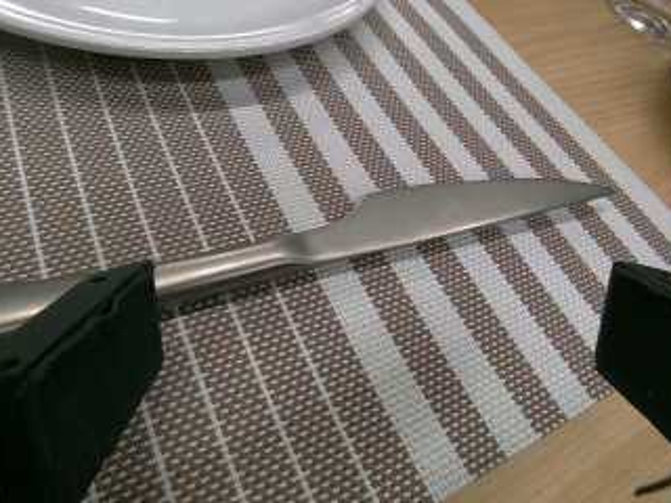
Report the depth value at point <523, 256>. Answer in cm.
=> 14.9cm
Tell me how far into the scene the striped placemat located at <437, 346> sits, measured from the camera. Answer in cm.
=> 12.3cm
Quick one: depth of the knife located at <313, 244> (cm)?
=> 12.6cm
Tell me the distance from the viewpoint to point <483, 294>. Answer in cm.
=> 13.7cm
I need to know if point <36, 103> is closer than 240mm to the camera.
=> yes
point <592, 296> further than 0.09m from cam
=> yes
